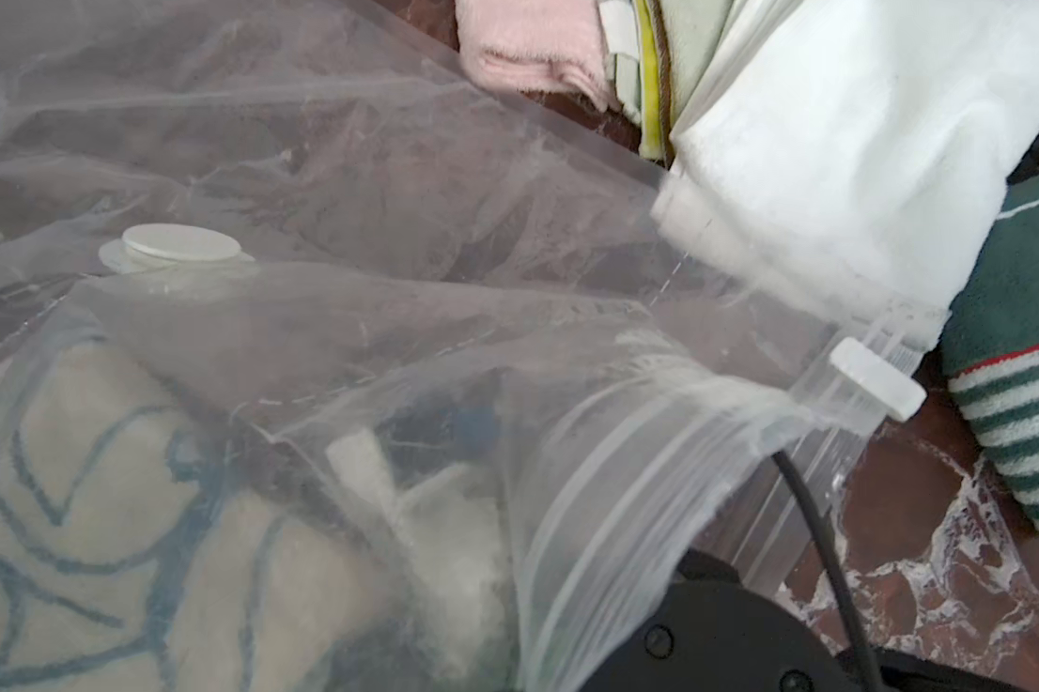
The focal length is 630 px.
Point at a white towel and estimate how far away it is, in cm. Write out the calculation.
Location: (867, 116)
Opposite edges: (716, 54), (1002, 192)
Size in the image = sqrt((1002 - 716)^2 + (192 - 54)^2) = 318 px
True size ≈ 17.0 cm
Depth = focal length * true size / size in the image = 630 * 17.0 / 318 = 33.7 cm
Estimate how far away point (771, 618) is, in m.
0.132
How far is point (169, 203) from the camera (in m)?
0.314
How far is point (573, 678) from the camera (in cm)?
9.0
